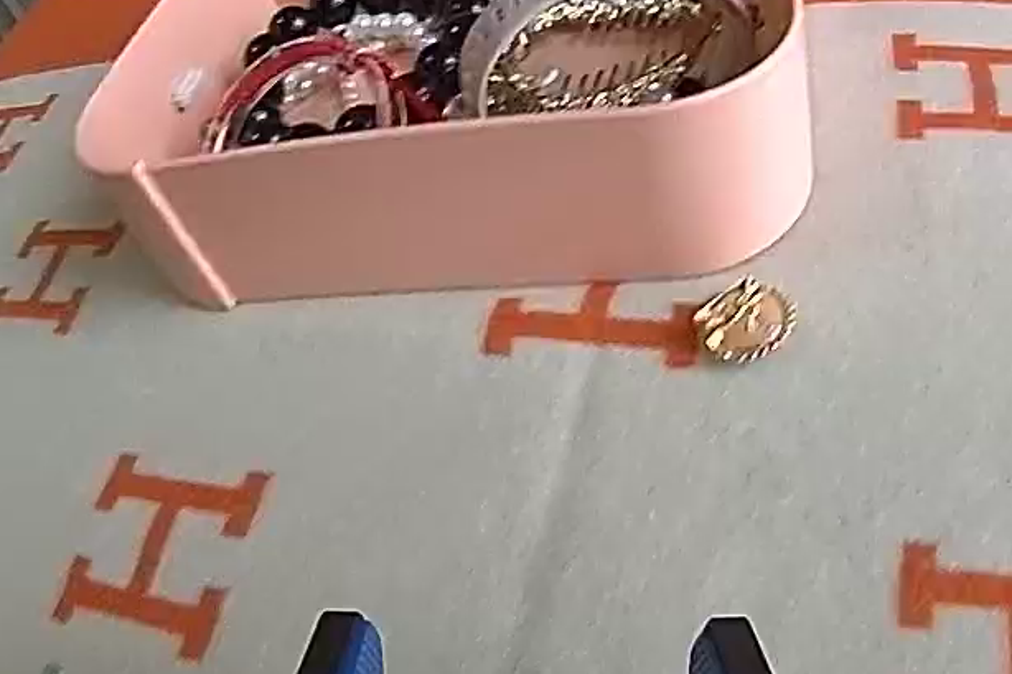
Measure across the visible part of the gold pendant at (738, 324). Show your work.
Actual size ≈ 2.1 cm
Edges: (697, 348), (787, 298)
Size in the image = sqrt((787 - 697)^2 + (348 - 298)^2) = 103 px
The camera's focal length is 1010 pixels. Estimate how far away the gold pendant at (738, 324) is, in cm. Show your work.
Distance = focal length * actual size / size in the image = 1010 * 2.1 / 103 = 20.6 cm
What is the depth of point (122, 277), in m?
0.268
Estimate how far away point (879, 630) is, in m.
0.159
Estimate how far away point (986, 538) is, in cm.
16.2
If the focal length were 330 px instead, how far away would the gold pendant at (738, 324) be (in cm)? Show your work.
Distance = focal length * actual size / size in the image = 330 * 2.1 / 103 = 6.7 cm
